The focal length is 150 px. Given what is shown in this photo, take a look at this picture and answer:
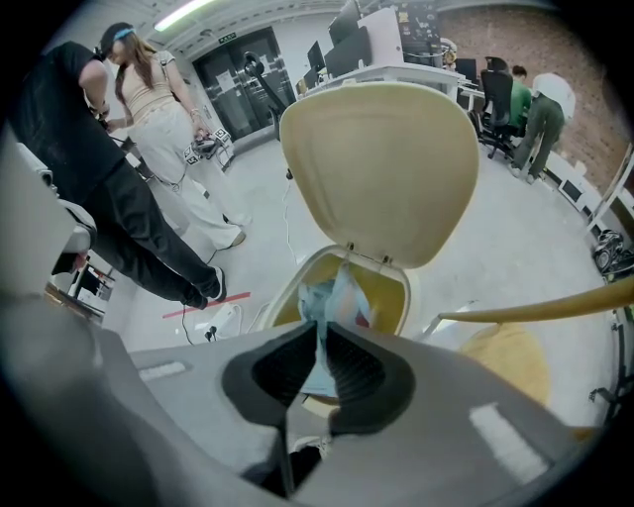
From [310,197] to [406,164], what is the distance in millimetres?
128

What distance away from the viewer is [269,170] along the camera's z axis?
1650mm

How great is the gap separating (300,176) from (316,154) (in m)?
0.045

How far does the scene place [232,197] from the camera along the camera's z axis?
3.016ft

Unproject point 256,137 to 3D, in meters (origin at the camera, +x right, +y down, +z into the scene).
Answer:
(-1.566, -2.659, 2.955)

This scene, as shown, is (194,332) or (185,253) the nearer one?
(185,253)

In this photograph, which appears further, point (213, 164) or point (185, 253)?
point (213, 164)

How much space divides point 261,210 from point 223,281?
0.639 meters

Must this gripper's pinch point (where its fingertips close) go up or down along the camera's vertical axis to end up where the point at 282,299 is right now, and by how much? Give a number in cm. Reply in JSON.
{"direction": "down", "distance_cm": 4.0}

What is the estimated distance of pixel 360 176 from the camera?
4.75 inches

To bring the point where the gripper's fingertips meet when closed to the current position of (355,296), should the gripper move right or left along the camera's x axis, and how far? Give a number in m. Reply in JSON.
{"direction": "right", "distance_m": 0.041}

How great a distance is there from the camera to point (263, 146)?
2.733 meters

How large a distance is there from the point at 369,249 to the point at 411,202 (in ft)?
0.414

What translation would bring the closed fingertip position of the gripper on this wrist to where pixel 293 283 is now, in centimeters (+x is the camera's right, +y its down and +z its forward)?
(-4.2, 1.4, 15.6)

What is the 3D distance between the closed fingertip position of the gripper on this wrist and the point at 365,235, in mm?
137

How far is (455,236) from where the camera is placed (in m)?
0.631

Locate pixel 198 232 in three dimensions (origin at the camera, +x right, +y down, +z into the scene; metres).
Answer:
(-1.244, -0.150, 1.264)

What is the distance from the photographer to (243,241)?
39.02 inches

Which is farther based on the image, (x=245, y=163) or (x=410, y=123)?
(x=245, y=163)

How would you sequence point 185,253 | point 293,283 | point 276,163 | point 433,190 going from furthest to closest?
point 276,163 → point 185,253 → point 293,283 → point 433,190

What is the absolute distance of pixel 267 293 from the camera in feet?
2.318

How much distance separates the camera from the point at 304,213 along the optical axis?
99.8 cm

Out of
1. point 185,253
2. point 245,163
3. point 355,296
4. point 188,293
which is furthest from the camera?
point 245,163

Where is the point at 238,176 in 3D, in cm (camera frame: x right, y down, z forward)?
(-120.1, -102.2, 188.8)

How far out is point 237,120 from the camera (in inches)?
104.43

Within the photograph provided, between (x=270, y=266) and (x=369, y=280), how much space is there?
65.0 cm

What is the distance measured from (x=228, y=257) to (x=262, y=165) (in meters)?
1.536
